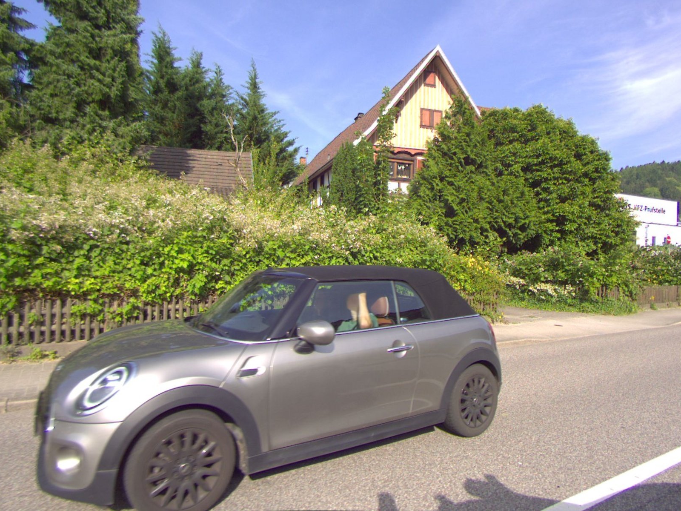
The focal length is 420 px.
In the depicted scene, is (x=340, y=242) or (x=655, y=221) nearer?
(x=340, y=242)

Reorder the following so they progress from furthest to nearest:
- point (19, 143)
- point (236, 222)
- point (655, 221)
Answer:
point (655, 221), point (19, 143), point (236, 222)

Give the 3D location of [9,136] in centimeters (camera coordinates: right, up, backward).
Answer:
(-824, 285, -1003)

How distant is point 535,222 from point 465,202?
122 inches

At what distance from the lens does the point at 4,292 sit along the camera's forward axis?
16.5 feet

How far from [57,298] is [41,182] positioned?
590cm

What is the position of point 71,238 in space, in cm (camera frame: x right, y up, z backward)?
(-374, 22, -564)

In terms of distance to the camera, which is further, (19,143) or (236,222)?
(19,143)

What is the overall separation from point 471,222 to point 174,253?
1319 centimetres

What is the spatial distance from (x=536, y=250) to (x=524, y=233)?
98.4 inches

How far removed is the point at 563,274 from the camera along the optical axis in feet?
46.0

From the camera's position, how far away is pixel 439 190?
58.4 ft

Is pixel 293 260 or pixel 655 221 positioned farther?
pixel 655 221

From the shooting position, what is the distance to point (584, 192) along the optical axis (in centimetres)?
1831

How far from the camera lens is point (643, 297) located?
565 inches

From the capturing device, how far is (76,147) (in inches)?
476

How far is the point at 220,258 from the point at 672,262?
19.3 metres

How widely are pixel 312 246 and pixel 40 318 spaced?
4314 millimetres

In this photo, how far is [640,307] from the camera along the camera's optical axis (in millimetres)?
13535

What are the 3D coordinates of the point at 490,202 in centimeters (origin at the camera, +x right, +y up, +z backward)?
(596, 201, -1708)

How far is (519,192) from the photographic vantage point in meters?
17.9

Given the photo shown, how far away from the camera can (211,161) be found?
850 inches

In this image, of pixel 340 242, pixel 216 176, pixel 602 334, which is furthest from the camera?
pixel 216 176
